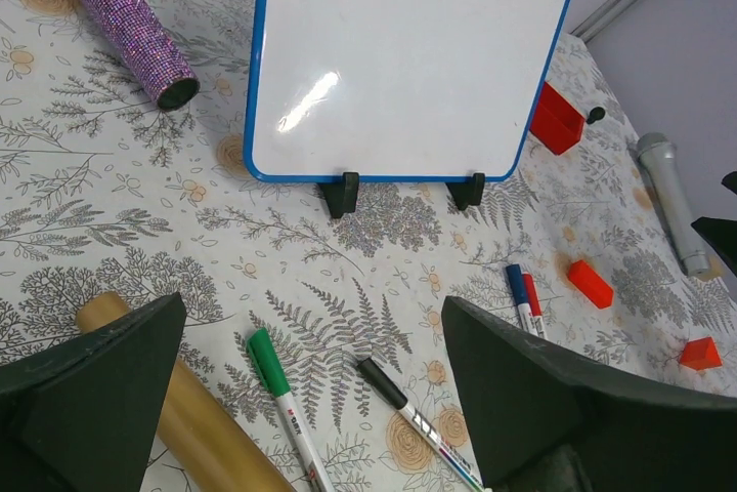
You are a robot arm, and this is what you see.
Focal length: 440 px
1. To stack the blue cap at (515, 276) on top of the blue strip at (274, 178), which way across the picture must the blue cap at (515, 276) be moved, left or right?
Left.
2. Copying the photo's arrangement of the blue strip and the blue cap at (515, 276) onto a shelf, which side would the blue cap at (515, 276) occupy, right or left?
Right.
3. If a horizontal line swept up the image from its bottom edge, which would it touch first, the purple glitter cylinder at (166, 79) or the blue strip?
The blue strip.
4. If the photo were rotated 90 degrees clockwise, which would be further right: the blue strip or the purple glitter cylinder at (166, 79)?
The purple glitter cylinder.
